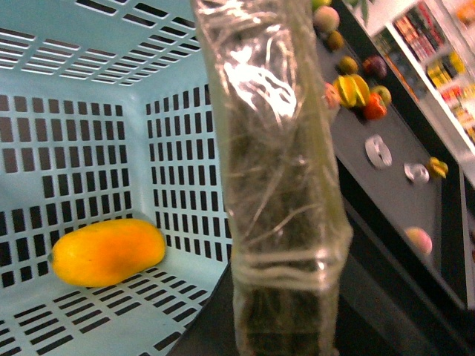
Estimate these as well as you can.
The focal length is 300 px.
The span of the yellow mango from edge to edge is 6.4 cm.
